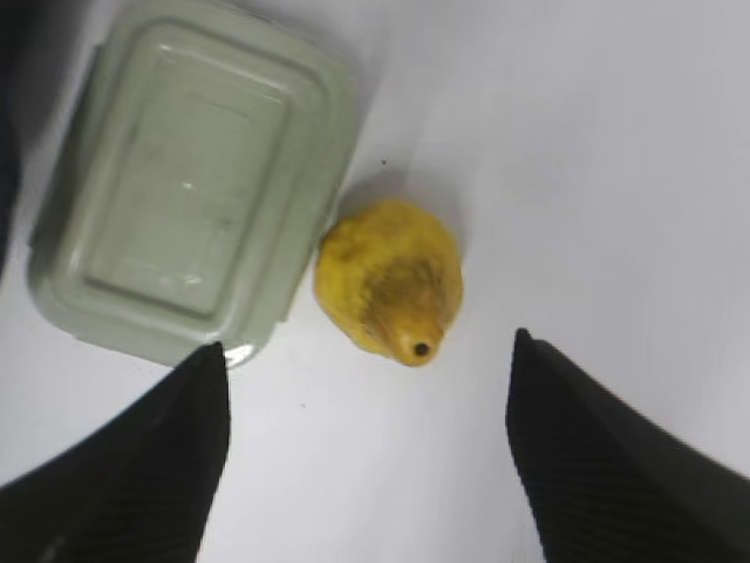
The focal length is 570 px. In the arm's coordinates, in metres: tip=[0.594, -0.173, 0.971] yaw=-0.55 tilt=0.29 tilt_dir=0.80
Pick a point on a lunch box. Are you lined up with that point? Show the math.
Lunch box: pixel (193, 176)
Spot straight below the gripper: (348, 280)
Gap right in the picture ≈ -0.060 m
Gap up in the picture ≈ 0.043 m
Picture right, in the arm's axes = (cos(yaw), sin(yaw)) = (cos(-0.55), sin(-0.55)) = (0.853, -0.523)
Picture up, in the arm's axes = (-sin(yaw), cos(yaw)) = (0.523, 0.853)
Move = gap right × picture right + gap up × picture up = -0.060 × (0.853, -0.523) + 0.043 × (0.523, 0.853) = (-0.029, 0.068) m
Goal = tip + move = (0.594, -0.173) + (-0.029, 0.068) = (0.565, -0.105) m
Distance to move = √((-0.029)² + 0.068²) = 0.074 m
Lined up (within 0.02 m)? 0.074 ≥ 0.02, so no
